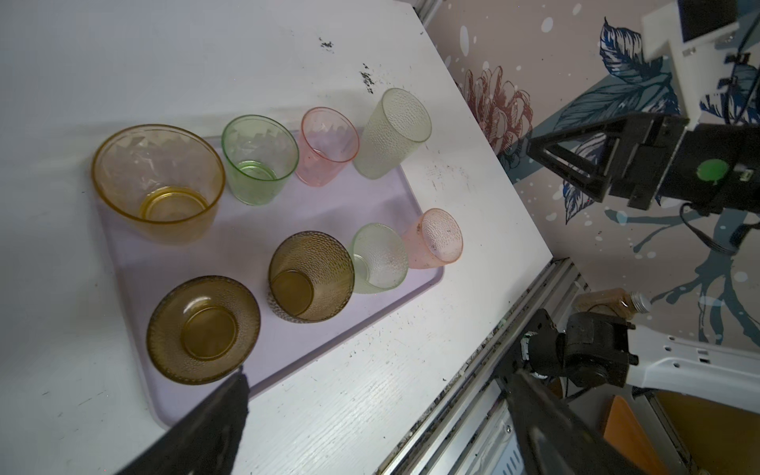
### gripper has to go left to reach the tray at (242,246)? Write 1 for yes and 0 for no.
1

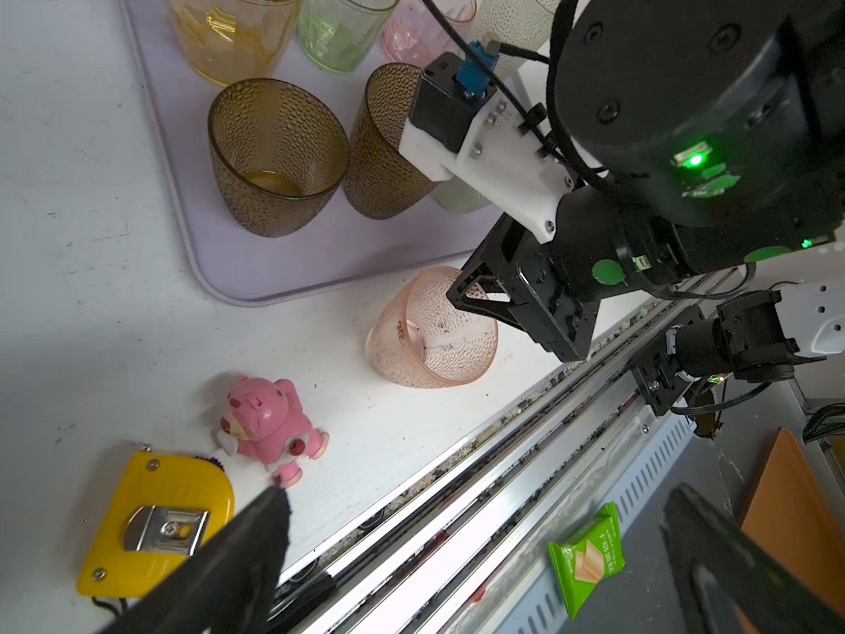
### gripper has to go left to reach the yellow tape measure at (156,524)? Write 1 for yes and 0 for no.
1

